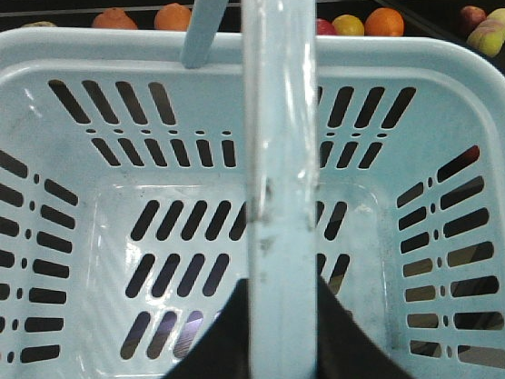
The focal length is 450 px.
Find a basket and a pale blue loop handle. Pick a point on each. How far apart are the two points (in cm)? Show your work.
Basket: pixel (125, 165), depth ≈ 32.2 cm
Pale blue loop handle: pixel (209, 9), depth ≈ 17.2 cm
Gap in the image plane ≈ 9.7 cm
Depth gap = 32.2 - 17.2 = 15.0 cm
Straight-line distance = √(gap in the image plane² + depth gap²) = √(9.7² + 15.0²) = 17.9 cm
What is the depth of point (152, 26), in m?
0.985
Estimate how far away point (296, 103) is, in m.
0.091
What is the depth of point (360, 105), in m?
0.249
